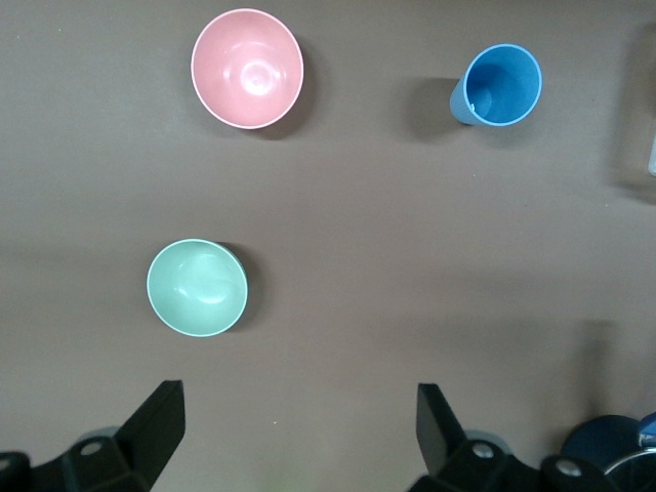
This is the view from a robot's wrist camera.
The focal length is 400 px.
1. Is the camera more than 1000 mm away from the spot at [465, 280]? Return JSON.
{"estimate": false}
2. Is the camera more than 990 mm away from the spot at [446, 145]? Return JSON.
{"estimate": false}
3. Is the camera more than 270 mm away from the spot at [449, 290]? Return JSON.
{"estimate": true}
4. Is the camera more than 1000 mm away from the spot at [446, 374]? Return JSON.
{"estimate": false}
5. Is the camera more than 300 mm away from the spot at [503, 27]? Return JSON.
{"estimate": true}
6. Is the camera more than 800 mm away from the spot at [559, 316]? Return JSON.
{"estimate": false}
